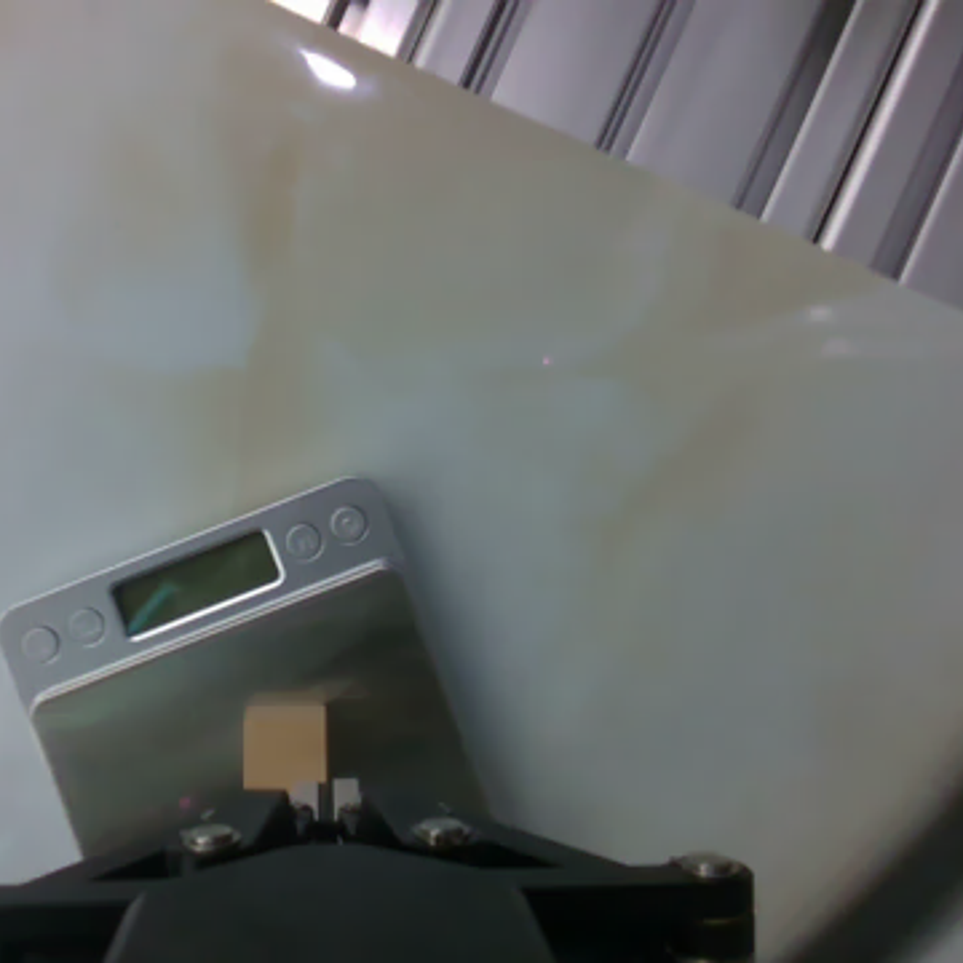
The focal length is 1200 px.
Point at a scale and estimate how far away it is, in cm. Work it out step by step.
Position in the image: (260, 616)
Edge pixels: (52, 764), (420, 641)
Apparent size = sqrt((420 - 52)**2 + (764 - 641)**2) = 388 px
Actual size ~ 9.7 cm
Depth = focal length * actual size / apparent size = 1200 * 9.7 / 388 = 30.0 cm
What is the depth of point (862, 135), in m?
0.324
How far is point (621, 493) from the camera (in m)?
0.321
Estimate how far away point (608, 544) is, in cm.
32.1
